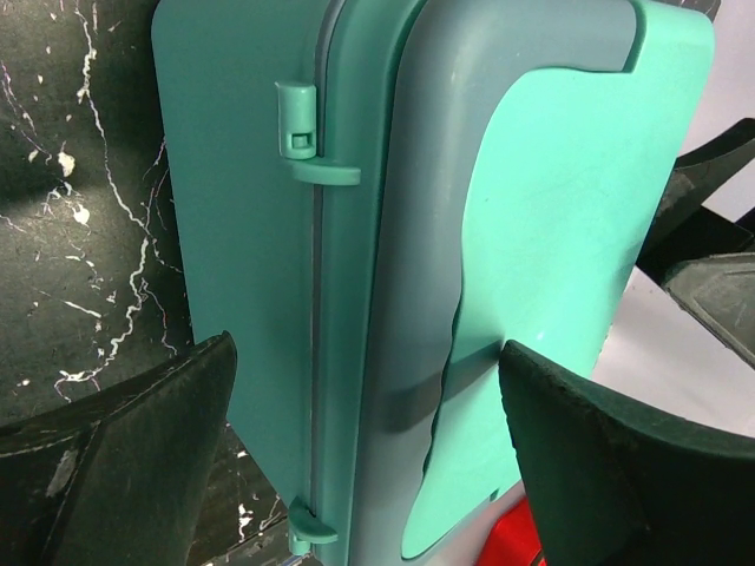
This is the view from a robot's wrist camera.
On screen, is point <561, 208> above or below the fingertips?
Point <561, 208> appears above the fingertips in the photo.

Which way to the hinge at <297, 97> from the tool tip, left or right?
It's left for the hinge at <297, 97>.

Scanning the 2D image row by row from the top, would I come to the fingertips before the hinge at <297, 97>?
No.

